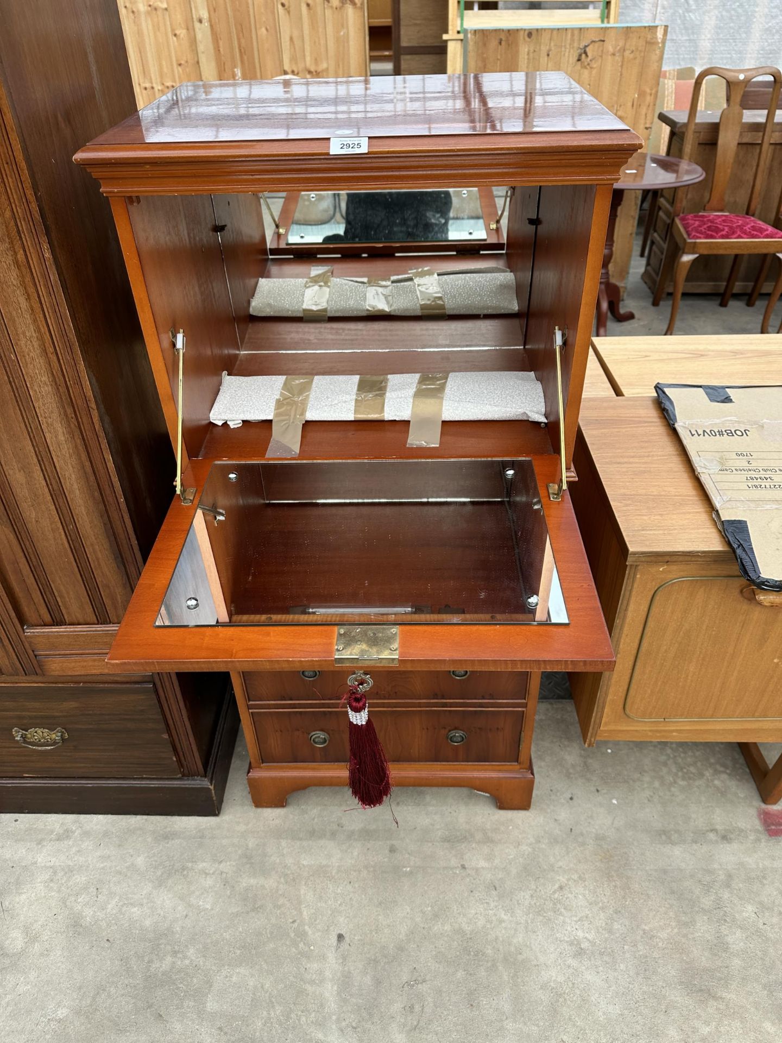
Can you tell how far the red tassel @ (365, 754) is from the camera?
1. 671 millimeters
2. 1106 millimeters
2
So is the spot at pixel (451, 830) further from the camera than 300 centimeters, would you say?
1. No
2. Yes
1
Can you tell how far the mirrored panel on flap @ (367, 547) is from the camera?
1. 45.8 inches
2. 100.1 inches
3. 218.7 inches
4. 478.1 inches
1
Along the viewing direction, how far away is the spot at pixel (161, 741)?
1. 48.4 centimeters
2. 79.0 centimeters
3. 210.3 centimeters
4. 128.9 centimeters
4
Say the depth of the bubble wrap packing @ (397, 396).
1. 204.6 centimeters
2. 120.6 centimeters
2
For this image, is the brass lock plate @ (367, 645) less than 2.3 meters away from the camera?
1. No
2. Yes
2
